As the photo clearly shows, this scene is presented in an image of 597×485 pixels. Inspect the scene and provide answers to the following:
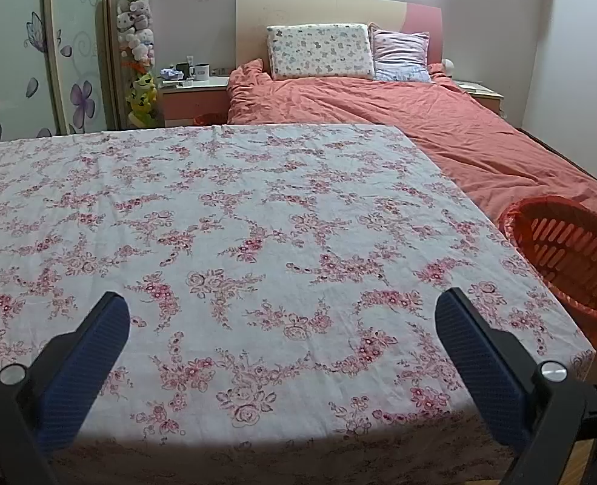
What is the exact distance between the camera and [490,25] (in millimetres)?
2304

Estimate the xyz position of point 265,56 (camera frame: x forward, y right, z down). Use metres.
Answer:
(2.134, -0.202, -1.171)

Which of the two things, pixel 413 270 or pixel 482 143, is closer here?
pixel 413 270

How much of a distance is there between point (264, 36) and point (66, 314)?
2.25m

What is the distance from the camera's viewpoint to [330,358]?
271 mm

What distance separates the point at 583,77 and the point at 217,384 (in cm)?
321.3

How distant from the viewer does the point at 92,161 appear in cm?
52.3

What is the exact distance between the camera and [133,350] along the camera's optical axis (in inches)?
10.23

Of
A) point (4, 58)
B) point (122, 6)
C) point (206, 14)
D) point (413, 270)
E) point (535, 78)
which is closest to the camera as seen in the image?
point (413, 270)

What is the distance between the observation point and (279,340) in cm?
28.4

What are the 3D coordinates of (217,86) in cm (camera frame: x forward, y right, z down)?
(198.4, -47.0, -89.4)

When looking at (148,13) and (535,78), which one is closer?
(148,13)

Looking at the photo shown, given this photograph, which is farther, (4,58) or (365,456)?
(4,58)

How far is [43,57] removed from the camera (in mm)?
1246

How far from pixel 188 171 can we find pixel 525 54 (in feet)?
10.73

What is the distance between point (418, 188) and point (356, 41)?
1.99 m

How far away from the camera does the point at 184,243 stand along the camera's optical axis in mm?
374

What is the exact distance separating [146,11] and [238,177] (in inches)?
78.79

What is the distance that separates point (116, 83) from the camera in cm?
208.9

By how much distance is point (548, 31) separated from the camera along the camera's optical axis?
7.415 feet

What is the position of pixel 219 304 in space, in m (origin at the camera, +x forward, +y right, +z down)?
(0.311, -0.067, 0.054)

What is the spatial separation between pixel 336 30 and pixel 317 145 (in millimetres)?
1856

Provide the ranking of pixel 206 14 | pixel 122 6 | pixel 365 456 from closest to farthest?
pixel 365 456 → pixel 122 6 → pixel 206 14
